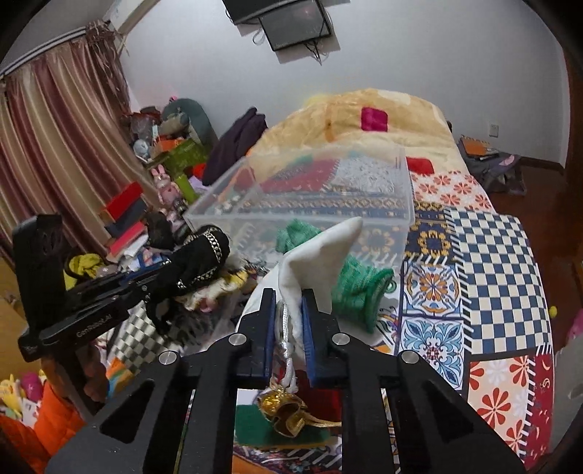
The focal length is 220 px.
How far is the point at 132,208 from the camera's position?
3.502 feet

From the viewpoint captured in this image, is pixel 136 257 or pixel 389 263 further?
pixel 136 257

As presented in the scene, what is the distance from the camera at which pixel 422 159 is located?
45.6cm

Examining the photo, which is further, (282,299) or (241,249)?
(241,249)

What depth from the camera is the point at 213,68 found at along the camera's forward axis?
1280mm

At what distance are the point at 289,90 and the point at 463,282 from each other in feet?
5.20

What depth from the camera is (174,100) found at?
1509 millimetres

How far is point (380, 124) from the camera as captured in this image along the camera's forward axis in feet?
1.89

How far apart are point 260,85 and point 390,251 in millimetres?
1631

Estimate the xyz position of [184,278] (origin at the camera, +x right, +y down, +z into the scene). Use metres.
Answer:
(-0.091, 0.033, 0.190)

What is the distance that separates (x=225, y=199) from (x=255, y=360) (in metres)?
0.29

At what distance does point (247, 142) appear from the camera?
2.808 ft

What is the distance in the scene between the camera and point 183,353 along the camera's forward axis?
210mm

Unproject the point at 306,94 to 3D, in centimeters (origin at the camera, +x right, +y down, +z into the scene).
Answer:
(15.1, -101.0, 130.1)

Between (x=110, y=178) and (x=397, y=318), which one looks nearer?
(x=397, y=318)

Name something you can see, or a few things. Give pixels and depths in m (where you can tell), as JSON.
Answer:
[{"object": "patterned bedspread", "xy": [488, 263]}, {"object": "white drawstring pouch", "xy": [313, 263], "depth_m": 0.114}, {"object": "gold ornament", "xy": [288, 412]}]

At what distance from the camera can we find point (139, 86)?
146.9 cm

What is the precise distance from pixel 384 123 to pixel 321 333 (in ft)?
2.29
